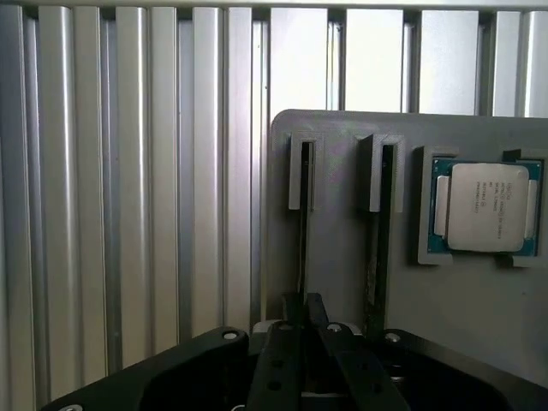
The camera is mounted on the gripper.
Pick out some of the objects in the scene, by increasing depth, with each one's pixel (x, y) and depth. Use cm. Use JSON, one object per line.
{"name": "silver CPU processor", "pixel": [480, 207], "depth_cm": 15.8}
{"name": "gray plastic tray", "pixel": [491, 310], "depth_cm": 17.5}

